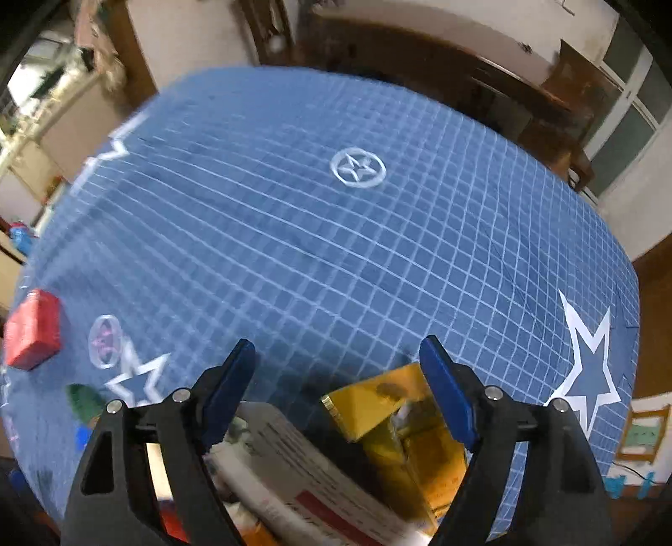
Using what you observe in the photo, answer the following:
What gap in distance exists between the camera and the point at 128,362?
11.9cm

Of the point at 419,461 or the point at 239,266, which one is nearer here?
the point at 419,461

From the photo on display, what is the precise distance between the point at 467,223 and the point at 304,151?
129 mm

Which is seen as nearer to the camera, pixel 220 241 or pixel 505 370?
pixel 505 370

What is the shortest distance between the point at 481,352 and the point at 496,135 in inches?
8.22

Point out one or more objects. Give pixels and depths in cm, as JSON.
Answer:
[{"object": "yellow wrapper", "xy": [395, 416], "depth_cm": 8.8}]

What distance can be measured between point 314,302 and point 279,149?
12.4cm

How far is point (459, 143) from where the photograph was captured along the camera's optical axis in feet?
0.60

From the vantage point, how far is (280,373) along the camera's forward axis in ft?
0.41

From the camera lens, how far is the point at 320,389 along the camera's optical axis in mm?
121

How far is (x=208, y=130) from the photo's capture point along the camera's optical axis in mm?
194

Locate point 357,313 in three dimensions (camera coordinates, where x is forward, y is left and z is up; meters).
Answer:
(0.136, -0.010, -0.019)

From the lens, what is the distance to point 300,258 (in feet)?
0.48

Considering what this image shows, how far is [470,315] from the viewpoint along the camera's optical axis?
0.14m

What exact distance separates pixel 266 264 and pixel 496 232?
0.15 meters

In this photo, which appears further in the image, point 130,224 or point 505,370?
point 130,224

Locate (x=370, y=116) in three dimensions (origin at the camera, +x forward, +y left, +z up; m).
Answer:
(0.192, -0.028, 0.140)

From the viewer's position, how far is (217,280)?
0.14 meters
